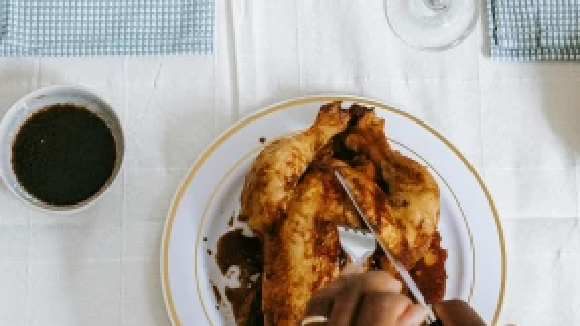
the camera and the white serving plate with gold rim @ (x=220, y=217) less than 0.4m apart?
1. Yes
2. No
2
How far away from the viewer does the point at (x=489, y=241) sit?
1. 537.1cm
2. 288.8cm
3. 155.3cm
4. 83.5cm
4
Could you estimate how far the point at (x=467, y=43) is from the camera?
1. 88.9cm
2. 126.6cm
1
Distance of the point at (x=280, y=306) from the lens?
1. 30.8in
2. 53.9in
1
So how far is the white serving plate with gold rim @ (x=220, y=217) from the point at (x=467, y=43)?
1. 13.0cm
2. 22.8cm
2
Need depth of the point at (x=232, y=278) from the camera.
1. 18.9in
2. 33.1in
2
